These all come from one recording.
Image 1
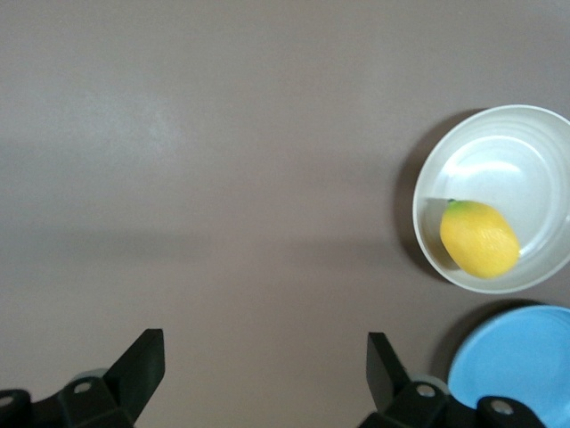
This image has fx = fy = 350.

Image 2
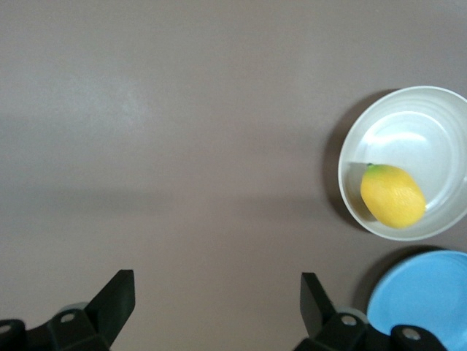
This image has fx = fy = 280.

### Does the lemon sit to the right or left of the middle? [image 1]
right

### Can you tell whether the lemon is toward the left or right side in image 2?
right

